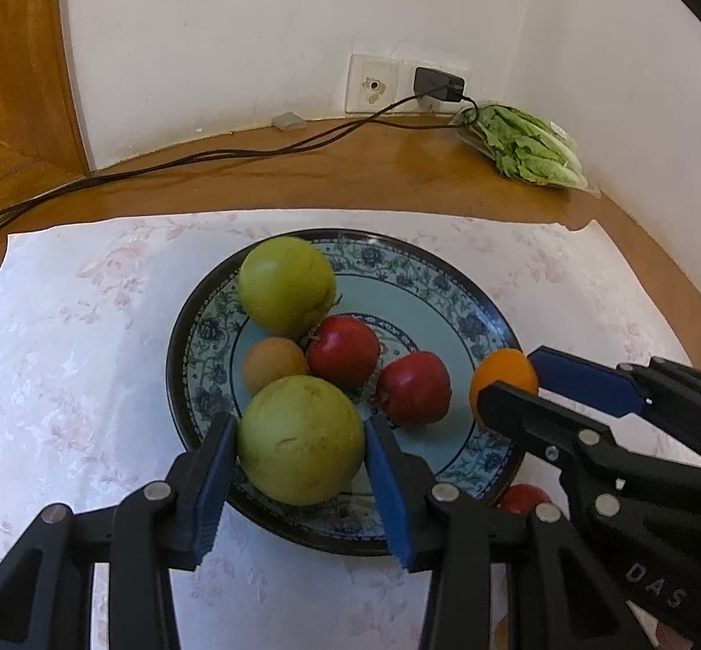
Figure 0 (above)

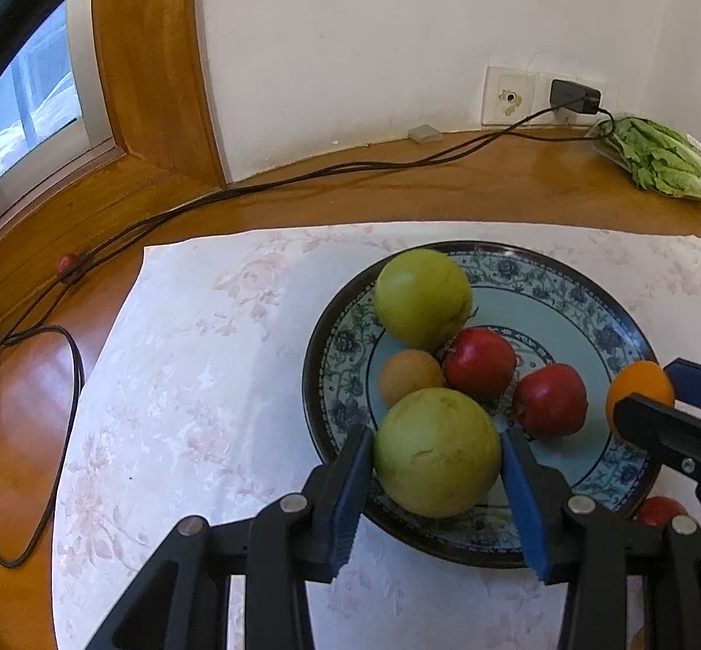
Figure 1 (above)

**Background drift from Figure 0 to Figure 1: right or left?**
right

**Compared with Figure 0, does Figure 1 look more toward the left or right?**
left

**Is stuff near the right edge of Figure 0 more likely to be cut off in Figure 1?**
yes

